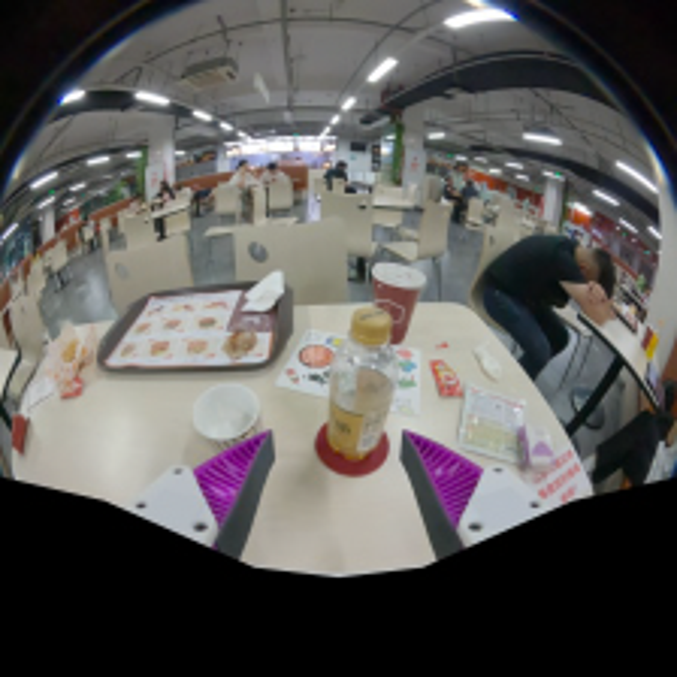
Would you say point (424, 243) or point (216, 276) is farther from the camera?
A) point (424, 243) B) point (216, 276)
B)
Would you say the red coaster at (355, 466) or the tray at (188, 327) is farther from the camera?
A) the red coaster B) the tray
B)
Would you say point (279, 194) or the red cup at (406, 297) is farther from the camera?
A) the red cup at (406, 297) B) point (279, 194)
B)
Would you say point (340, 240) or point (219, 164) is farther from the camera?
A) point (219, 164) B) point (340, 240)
A)
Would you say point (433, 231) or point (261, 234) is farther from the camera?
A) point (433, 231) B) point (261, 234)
A)
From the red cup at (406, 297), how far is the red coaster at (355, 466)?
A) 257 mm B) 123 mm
A)
